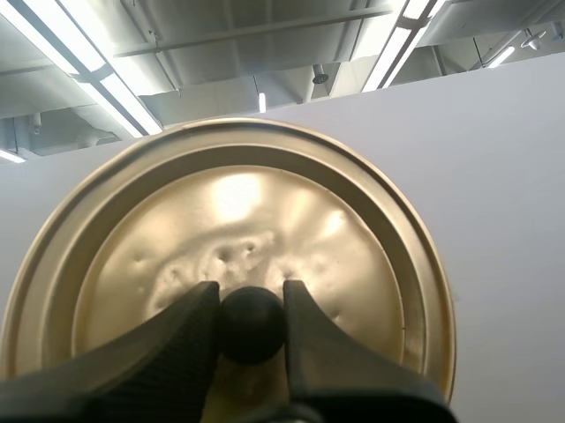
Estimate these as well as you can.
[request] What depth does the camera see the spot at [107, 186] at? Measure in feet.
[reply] The depth is 0.4 feet.
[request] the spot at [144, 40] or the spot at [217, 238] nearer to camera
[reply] The spot at [217, 238] sits closer.
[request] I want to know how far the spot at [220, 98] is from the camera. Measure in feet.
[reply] Approximately 9.3 feet.
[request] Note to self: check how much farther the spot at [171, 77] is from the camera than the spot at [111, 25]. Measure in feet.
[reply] The gap is 2.6 feet.
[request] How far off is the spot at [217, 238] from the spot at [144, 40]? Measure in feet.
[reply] ~6.9 feet
